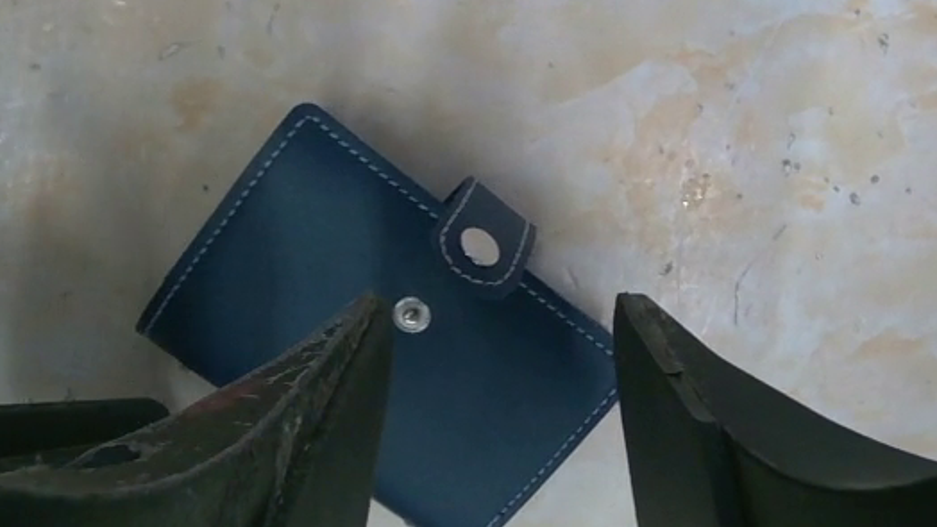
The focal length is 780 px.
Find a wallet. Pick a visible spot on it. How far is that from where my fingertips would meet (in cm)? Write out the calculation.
Where the fingertips would meet: pixel (505, 306), depth ≈ 14.9 cm
Wallet: pixel (328, 231), depth ≈ 19.0 cm
Forward = object depth − fingertip depth = 19.0 − 14.9 = 4.1 cm
Right of the fingertips ≈ -4.5 cm
Down from the fingertips ≈ -1.3 cm
Distance = √(forward² + right² + down²) = √(4.1² + (-4.5)² + (-1.3)²) = 6.2 cm
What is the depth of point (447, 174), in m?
0.21
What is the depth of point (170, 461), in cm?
7.2
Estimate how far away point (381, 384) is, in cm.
13.3
